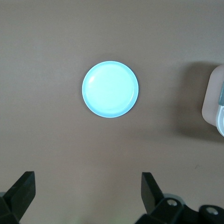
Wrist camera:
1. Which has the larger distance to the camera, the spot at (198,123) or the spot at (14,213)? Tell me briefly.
Looks like the spot at (198,123).
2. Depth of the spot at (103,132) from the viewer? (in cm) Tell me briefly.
The depth is 63.8 centimetres.
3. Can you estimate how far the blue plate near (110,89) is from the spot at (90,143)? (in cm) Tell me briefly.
Close to 20.6 centimetres.
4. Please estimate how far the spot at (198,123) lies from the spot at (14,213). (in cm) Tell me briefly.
Roughly 63.9 centimetres in a straight line.
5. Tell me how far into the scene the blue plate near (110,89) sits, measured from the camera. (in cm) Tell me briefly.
It's about 61.1 centimetres away.
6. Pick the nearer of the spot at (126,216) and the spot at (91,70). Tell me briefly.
The spot at (91,70) is closer.
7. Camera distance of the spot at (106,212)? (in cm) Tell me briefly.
68.1 centimetres, roughly.
